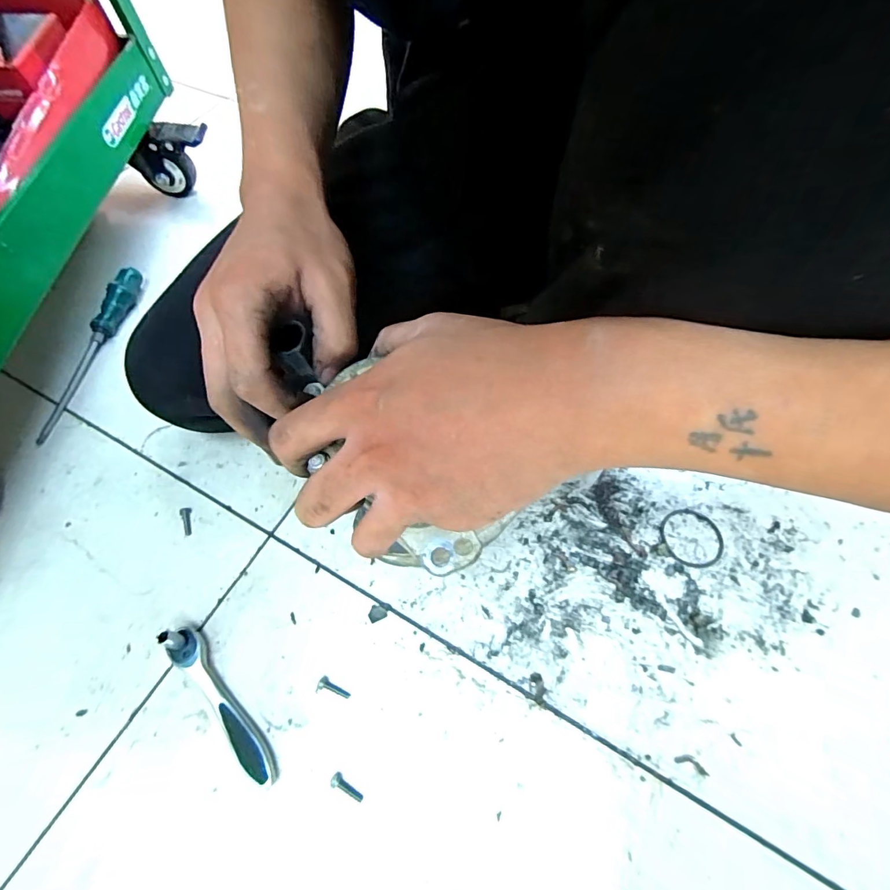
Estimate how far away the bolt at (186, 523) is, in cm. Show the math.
Edge pixels: (185, 507), (185, 536)
True span across the line of sight ≈ 2.9 cm
Span in the image = 536 - 507 = 29 px
Focal length ≈ 430 px
Depth = focal length * true span / span in the image = 430 * 2.9 / 29 = 43.0 cm
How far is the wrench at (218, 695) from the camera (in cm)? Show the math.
Edge pixels: (174, 629), (273, 783)
True span across the line of sight ≈ 15.1 cm
Span in the image = sqrt((273 - 174)^2 + (783 - 629)^2) = 183 px
Depth = focal length * true span / span in the image = 430 * 15.1 / 183 = 35.5 cm
